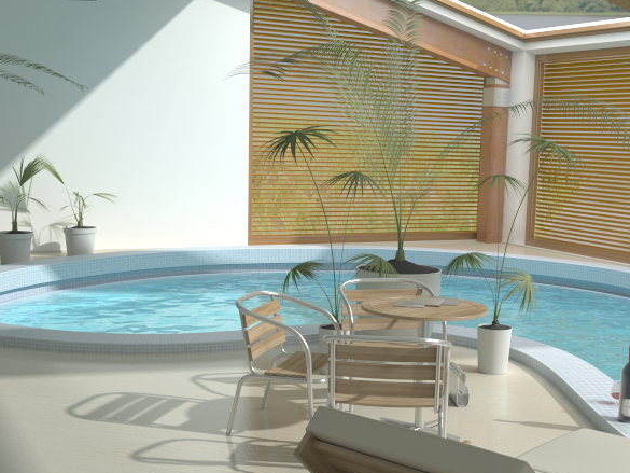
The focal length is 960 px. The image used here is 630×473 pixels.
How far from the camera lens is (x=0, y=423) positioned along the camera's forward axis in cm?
537

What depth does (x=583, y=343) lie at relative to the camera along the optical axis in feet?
29.5

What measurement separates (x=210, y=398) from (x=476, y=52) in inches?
405

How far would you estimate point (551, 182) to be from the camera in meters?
15.1

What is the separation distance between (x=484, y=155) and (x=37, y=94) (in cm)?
687

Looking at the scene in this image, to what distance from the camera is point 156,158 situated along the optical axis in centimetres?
1331

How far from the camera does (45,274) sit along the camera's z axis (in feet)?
36.5

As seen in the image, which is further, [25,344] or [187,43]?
[187,43]

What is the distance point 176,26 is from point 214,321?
5.15 m

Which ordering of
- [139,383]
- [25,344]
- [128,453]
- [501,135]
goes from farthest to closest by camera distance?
[501,135], [25,344], [139,383], [128,453]

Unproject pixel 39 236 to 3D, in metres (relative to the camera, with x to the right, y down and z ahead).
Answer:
(-3.56, 0.01, 12.76)

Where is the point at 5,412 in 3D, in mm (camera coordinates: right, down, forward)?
(-1767, 1012, 5598)

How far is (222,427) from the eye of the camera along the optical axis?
17.6 ft

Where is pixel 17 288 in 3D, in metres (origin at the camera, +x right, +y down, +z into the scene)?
(-3.27, 0.58, 10.88)

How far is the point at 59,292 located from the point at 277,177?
10.9 metres

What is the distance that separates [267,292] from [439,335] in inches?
98.9

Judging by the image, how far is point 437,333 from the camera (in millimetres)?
7700

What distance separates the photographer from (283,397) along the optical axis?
19.7 ft

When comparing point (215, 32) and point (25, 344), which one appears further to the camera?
point (215, 32)

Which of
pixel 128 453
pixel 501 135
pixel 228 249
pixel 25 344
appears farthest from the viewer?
pixel 501 135

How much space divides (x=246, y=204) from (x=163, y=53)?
2.35 m

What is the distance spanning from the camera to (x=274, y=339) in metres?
5.50

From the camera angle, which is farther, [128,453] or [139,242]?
[139,242]
